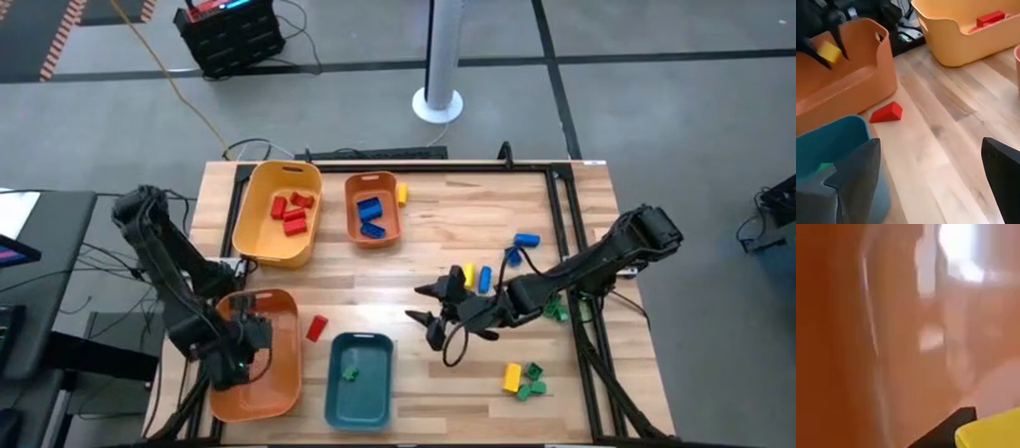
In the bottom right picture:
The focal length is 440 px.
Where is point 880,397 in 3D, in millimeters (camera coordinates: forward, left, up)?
(206, 12, -28)

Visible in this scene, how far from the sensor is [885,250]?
193mm

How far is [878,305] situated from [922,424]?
0.057m

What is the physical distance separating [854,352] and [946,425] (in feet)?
0.369

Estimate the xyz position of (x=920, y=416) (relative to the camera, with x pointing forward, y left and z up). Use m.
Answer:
(0.202, -0.006, -0.037)

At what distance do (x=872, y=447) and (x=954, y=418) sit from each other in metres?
0.117

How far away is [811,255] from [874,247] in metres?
0.028

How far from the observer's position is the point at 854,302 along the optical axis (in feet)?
0.657

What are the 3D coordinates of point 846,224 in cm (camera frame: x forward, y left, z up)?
(18.6, 2.3, 4.4)

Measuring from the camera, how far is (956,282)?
185mm

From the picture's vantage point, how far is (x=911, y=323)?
0.196 metres

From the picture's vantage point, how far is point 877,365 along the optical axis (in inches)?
8.00

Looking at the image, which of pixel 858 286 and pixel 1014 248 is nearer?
pixel 1014 248

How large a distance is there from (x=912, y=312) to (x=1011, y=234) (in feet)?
0.178

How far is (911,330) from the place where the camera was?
7.73 inches

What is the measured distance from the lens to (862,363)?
0.201 m

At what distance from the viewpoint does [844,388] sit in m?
0.200

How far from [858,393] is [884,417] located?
0.017 meters

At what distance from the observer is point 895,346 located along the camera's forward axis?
0.656 ft
